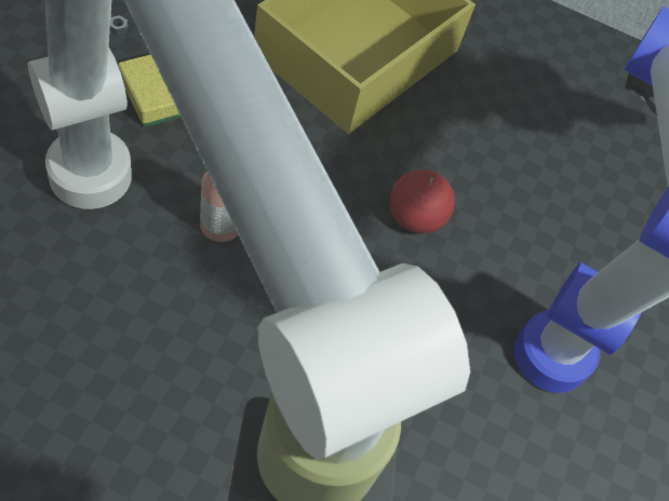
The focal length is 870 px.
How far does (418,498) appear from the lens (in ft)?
2.55

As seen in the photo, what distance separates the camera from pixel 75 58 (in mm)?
680

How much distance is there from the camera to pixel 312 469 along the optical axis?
411mm

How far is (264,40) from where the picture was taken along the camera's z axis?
3.218ft

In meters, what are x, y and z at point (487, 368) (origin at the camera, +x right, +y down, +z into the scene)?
(0.151, 0.116, 0.853)

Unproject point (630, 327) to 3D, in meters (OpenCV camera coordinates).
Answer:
(0.254, 0.066, 0.743)

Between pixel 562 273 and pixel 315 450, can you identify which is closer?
pixel 315 450

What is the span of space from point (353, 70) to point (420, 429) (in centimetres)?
43.6

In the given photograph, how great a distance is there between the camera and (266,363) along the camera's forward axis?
375 mm

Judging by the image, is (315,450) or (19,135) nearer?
(315,450)

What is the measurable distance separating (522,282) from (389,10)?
39.5cm

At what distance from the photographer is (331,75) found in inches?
36.68

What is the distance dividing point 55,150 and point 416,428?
0.44 m

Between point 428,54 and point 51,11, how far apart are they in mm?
486

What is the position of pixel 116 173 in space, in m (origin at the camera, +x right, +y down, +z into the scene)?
(-0.215, -0.076, 0.860)

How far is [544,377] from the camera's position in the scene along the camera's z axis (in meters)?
0.83

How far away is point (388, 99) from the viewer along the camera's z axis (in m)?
1.00

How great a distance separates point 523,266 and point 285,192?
1.967 feet

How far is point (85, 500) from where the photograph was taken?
2.401 feet

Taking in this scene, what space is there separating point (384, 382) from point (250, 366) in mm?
492
